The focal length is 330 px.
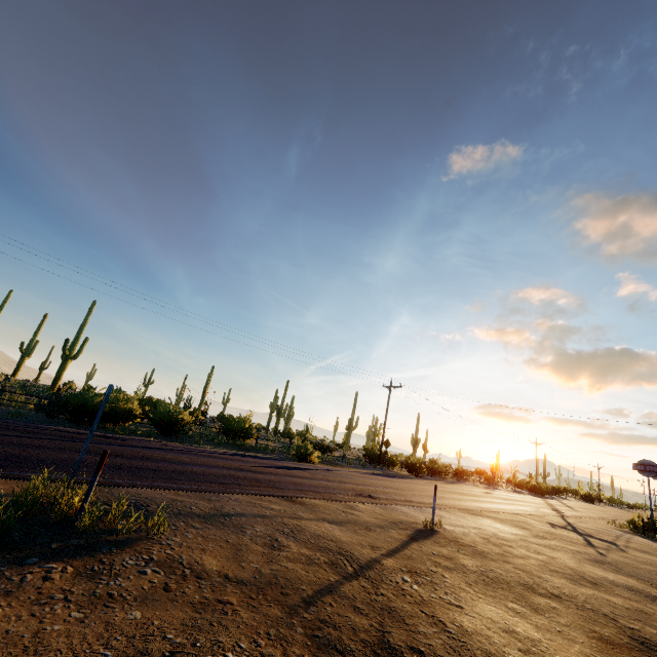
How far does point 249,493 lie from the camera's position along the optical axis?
797cm

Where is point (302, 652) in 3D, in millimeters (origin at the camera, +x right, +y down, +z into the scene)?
(-233, 2881, 2922)

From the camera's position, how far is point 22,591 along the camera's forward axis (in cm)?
287

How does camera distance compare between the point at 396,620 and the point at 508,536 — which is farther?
the point at 508,536

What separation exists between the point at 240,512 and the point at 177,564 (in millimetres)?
2554

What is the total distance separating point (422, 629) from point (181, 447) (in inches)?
512

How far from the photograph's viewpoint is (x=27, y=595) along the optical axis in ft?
9.31

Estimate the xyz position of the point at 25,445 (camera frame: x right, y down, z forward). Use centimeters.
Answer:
(-735, 282, 796)

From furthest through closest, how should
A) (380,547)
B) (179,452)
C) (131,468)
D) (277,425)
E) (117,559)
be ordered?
(277,425), (179,452), (131,468), (380,547), (117,559)

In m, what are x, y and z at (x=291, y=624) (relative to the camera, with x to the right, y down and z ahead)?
(-0.38, 2.97, 3.29)

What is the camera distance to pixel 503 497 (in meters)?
26.4

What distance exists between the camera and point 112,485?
615cm

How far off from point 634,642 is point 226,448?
17.4m

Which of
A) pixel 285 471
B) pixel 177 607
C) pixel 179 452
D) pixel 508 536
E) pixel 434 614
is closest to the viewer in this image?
pixel 177 607

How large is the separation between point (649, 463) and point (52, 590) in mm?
32771

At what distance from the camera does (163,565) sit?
3.84m

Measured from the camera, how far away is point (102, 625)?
8.86ft

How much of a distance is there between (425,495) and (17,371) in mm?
57614

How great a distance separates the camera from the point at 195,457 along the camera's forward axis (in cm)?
1203

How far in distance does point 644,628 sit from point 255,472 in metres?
9.81

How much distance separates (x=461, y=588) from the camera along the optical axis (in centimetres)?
522

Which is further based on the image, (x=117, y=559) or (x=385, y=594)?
(x=385, y=594)

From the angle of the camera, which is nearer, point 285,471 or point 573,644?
point 573,644
